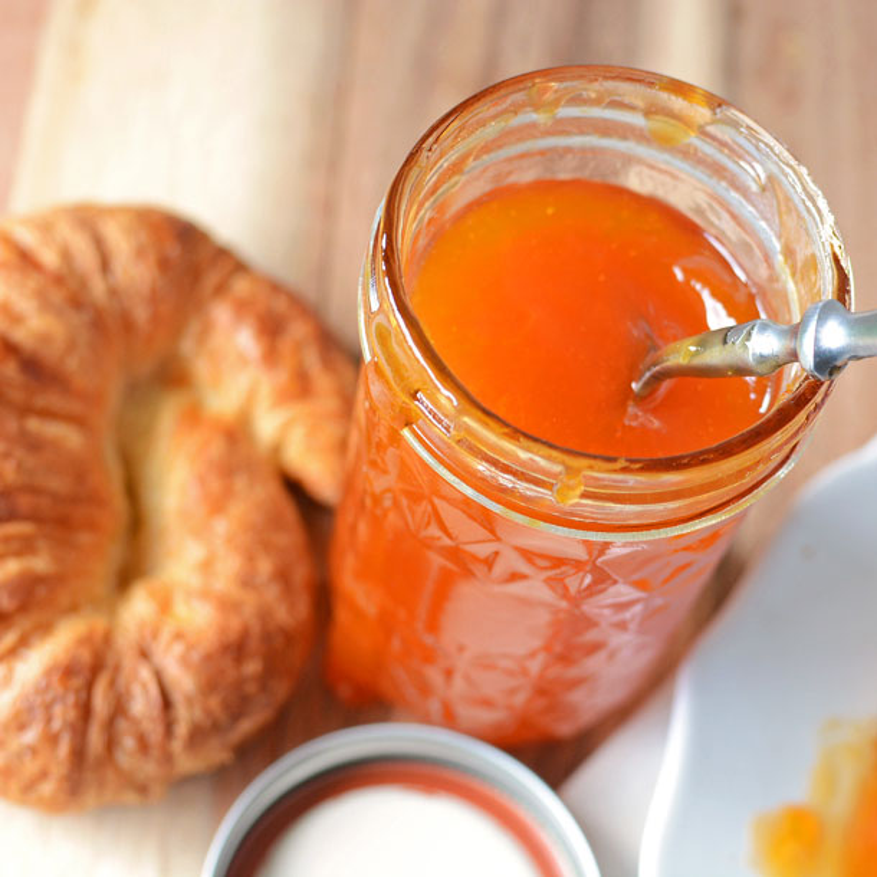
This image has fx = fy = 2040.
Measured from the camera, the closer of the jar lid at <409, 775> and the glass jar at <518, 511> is the glass jar.
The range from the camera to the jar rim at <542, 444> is 30 cm.
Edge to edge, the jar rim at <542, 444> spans 7 cm.
